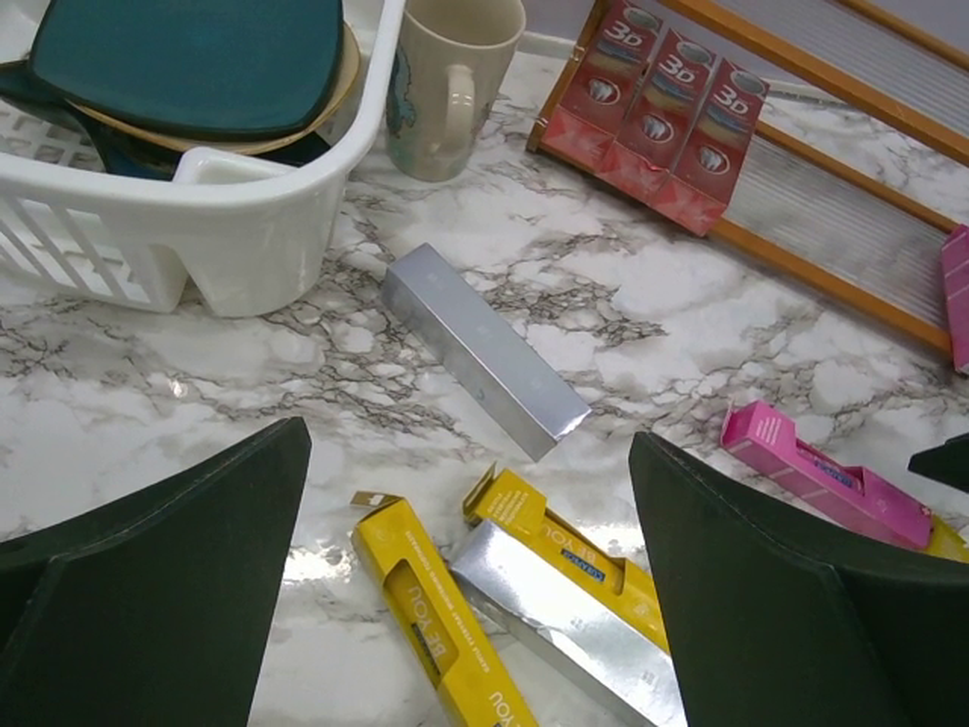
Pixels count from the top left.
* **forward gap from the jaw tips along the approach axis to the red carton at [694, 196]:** 0.350 meters.
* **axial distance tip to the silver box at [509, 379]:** 0.169 meters.
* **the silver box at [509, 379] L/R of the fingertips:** Right.
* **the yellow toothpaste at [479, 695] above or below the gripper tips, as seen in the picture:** Below.
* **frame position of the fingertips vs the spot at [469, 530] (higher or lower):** Higher.
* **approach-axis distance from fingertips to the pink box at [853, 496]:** 0.129 meters.
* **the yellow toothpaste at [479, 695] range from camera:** 0.318 meters.
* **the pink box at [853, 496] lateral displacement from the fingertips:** Right: 0.280 meters.
